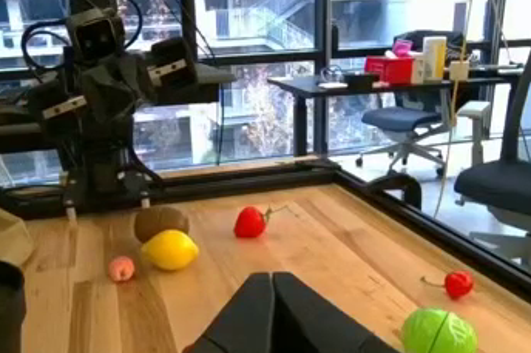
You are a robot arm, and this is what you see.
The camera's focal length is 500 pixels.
Query: The lemon within 1 meter of the fingers' ends?
Result: yes
